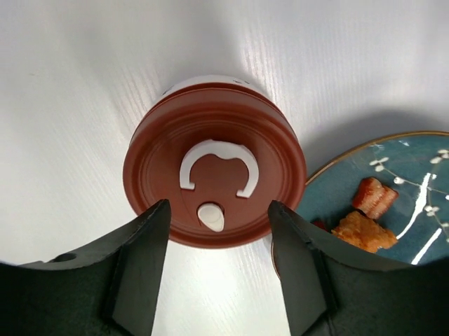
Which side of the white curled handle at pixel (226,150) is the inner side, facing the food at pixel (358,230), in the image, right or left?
right
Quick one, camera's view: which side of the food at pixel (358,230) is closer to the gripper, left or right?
left
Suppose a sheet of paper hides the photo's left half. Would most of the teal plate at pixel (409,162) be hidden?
no
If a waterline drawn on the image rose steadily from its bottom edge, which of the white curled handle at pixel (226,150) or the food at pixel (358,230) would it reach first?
the food
